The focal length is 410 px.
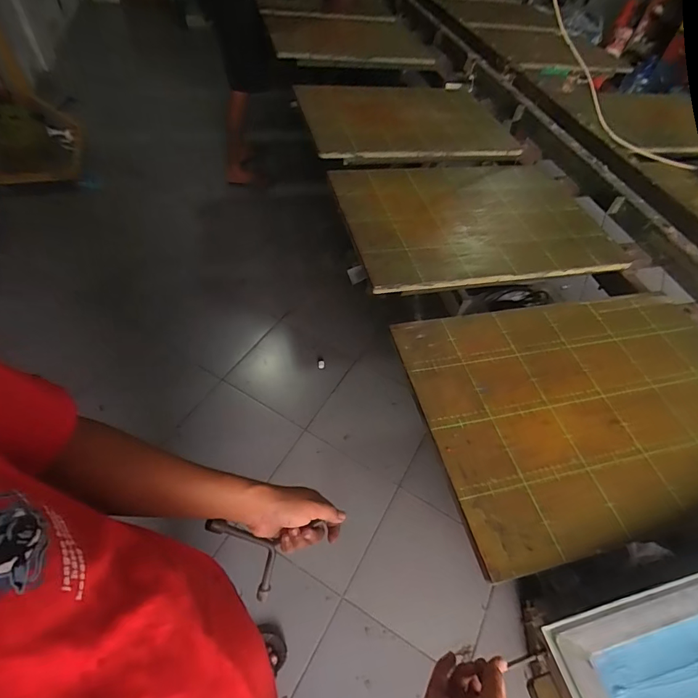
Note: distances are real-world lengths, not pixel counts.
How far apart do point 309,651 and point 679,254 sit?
135.8cm

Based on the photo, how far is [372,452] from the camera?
4.986 feet

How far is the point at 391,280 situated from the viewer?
29.63 inches

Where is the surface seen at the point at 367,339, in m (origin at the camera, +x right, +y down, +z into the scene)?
(0.084, -0.044, 1.889)

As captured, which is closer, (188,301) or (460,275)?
(460,275)

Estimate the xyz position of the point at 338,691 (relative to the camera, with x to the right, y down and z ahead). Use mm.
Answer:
(-29, 926, 1111)

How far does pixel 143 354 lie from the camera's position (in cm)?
193.2

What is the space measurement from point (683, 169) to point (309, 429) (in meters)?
1.425

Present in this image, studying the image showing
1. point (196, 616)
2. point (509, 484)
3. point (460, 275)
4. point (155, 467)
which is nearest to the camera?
point (196, 616)

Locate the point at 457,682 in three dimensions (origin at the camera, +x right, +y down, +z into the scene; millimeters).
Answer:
(112, 342, 421)

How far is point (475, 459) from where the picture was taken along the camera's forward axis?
1.845 feet

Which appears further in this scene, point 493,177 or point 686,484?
point 493,177

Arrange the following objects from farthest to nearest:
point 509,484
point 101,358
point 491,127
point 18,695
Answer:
1. point 101,358
2. point 491,127
3. point 509,484
4. point 18,695

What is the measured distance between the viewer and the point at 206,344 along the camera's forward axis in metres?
1.921

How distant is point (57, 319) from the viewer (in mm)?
1830

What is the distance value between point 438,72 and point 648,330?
128.3 centimetres

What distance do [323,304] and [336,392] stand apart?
49.7 cm

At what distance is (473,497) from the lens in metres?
0.533

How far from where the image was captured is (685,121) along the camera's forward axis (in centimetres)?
126.9

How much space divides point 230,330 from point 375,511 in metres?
1.035

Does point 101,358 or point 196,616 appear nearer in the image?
point 196,616

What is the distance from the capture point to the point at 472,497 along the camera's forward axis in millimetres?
532

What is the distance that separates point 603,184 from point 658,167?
289mm
